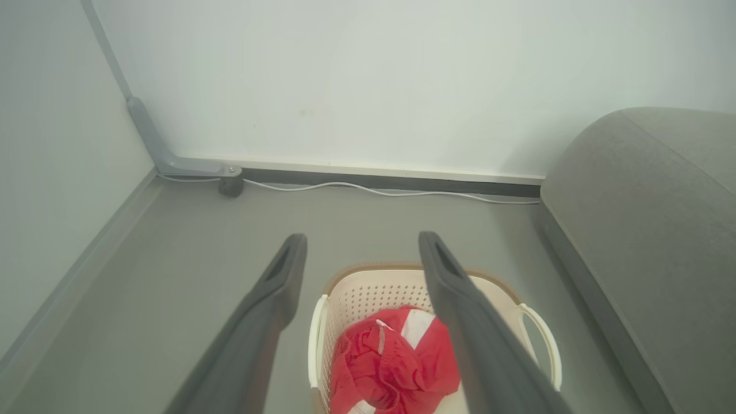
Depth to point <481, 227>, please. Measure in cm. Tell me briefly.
The distance between the lens and point <481, 227> is 74.3 centimeters.
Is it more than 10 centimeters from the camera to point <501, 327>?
No
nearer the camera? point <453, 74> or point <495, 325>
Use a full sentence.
When point <453, 74> and point <495, 325> are compared by distance to the camera, the closer is point <495, 325>.
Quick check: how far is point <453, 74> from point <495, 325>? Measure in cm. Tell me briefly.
From point <453, 74> to point <495, 325> it is 65.1 centimeters.
